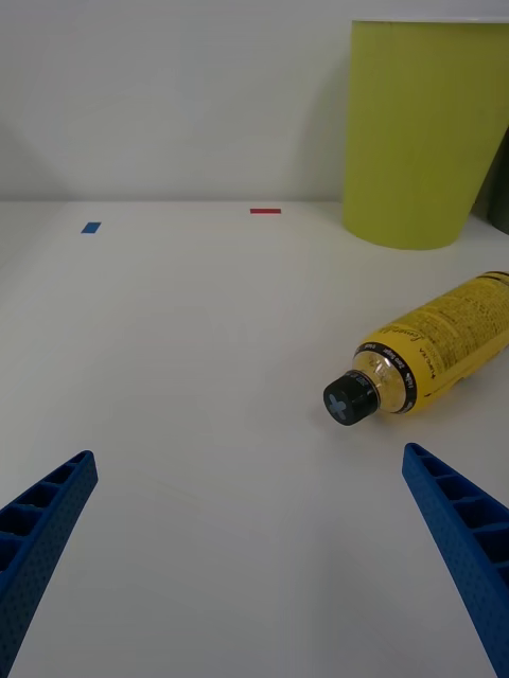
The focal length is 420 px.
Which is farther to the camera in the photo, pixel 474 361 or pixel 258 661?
pixel 474 361

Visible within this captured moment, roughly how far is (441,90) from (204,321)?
0.322 meters

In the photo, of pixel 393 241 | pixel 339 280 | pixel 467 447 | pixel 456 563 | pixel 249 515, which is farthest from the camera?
pixel 393 241

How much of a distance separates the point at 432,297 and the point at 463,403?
0.497 ft

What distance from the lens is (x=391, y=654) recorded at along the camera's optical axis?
193 mm

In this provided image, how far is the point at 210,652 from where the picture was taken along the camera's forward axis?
19.4 cm

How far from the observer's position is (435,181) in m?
0.463

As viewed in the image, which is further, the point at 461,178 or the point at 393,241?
the point at 393,241

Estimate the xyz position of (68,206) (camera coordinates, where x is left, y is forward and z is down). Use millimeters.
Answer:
(284, 638, -208)

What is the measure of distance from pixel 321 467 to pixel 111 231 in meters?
0.441

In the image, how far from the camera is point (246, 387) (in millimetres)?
330

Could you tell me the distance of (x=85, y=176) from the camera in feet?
2.070

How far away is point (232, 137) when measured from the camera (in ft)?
1.965

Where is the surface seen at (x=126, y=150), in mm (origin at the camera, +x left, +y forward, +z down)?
(186, 610, -281)

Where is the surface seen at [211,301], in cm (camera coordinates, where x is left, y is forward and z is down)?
(4.2, 42.7, -4.1)

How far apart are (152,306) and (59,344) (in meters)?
0.094

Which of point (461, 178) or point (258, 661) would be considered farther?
point (461, 178)

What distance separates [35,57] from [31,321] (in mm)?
385

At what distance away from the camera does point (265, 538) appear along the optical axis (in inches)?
9.29

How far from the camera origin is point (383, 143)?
45.8 cm

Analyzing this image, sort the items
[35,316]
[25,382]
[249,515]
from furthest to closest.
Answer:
[35,316] → [25,382] → [249,515]

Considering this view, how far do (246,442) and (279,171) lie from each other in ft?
1.556

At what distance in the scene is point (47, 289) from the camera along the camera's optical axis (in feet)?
1.463
